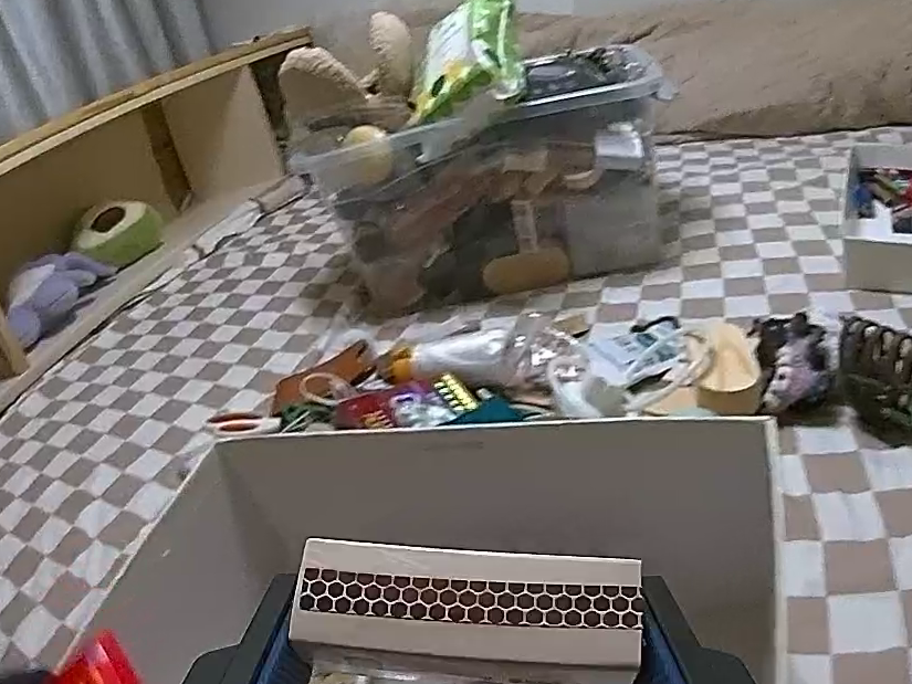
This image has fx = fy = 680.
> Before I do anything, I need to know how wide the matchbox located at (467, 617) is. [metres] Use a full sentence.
Side to side, the width of the matchbox located at (467, 617) is about 0.02m.
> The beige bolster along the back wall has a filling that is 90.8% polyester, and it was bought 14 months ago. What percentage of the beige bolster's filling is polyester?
The bolster's filling is 90.8% polyester.
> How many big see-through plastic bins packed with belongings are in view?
There is one big see-through plastic bin.
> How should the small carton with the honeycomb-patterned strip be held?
Gently by its sides, without crushing it
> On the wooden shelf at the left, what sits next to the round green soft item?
A purple plush toy
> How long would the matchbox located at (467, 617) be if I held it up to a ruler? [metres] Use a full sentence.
The length of the matchbox located at (467, 617) is about 0.06m.
